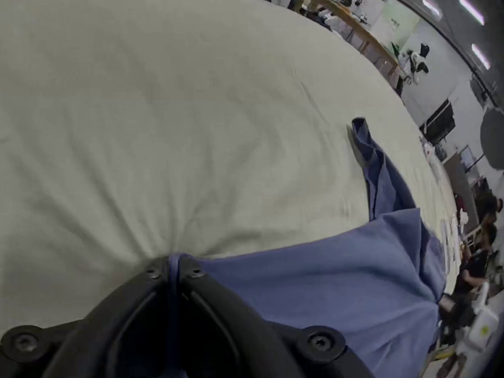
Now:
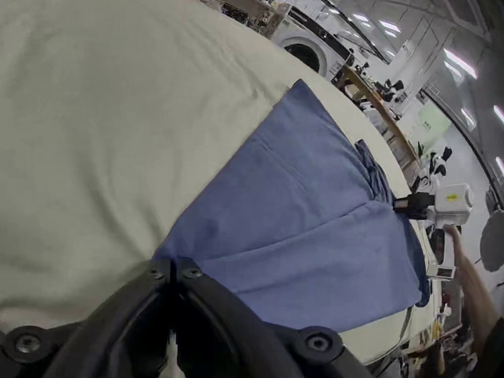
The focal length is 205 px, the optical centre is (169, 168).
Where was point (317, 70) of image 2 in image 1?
out of view
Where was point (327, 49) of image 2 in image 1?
out of view
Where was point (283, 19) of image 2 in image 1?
out of view
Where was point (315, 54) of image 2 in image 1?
out of view
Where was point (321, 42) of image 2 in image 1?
out of view
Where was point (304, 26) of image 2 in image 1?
out of view
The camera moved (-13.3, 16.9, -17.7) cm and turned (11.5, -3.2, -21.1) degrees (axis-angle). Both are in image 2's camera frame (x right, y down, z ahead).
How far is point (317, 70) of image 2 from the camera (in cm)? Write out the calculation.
In image 1: out of view, so can't triangulate
Estimated depth ≈ 120.6 cm
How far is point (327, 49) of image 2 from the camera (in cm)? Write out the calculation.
In image 1: out of view, so can't triangulate
Estimated depth ≈ 103.4 cm
